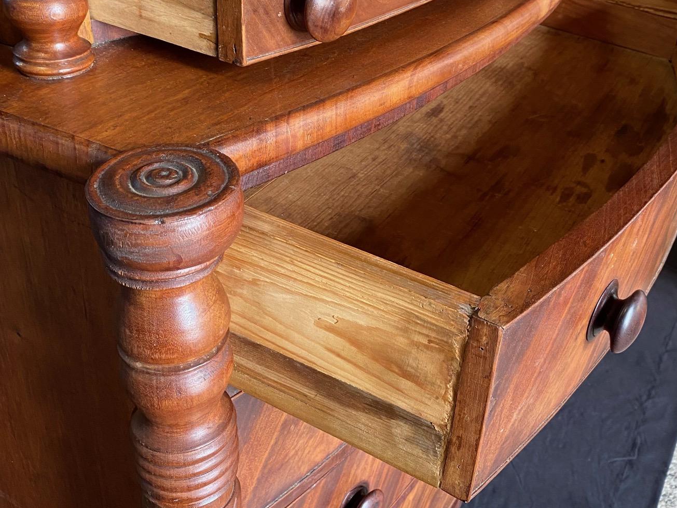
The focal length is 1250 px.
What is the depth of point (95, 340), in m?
1.33
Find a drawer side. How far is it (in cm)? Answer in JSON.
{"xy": [347, 340], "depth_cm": 117.9}
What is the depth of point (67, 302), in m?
1.33
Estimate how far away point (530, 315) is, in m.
1.12
